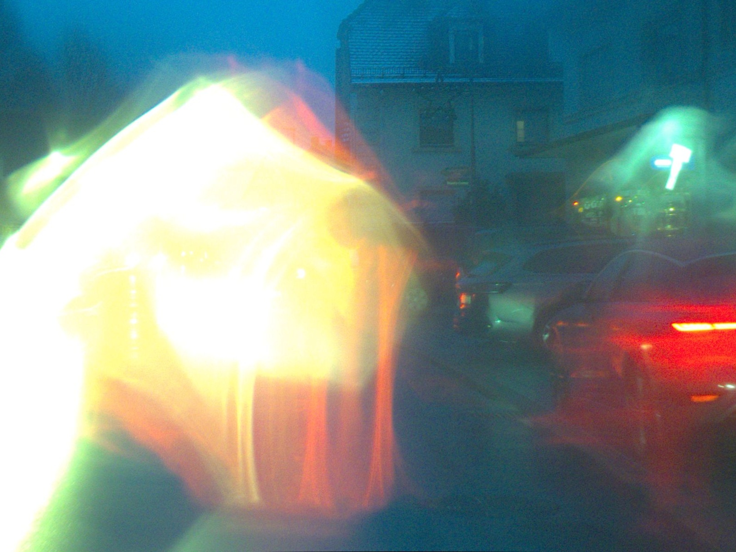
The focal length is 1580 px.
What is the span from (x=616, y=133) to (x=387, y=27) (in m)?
20.6

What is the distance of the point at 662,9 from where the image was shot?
33.1 meters

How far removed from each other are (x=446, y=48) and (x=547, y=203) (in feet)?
19.8

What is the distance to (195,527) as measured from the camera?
27.5 feet

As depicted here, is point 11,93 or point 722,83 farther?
point 11,93

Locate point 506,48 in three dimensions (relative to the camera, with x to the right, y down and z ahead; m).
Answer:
(4.53, -7.40, 51.37)

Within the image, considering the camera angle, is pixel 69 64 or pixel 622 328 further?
pixel 69 64

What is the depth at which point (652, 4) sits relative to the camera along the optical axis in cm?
3374

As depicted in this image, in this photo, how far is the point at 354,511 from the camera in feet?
29.5

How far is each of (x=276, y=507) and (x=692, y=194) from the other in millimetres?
25282

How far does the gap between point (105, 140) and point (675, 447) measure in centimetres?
3723

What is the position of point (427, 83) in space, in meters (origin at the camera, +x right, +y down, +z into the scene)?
(1.90, -6.10, 50.31)

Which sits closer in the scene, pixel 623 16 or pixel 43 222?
pixel 623 16

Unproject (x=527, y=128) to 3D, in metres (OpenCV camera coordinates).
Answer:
(5.16, -4.74, 50.76)

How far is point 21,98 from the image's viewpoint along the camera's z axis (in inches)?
1780

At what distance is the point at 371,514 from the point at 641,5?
89.0ft

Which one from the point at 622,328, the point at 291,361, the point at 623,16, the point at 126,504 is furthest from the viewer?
the point at 623,16

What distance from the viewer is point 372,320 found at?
3184 cm

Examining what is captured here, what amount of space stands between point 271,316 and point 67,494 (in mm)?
22478

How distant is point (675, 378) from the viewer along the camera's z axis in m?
9.87

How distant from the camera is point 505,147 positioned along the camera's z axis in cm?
5073

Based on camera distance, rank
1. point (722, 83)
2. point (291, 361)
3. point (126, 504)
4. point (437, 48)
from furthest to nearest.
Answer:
point (437, 48), point (291, 361), point (722, 83), point (126, 504)

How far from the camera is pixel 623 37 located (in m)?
35.8
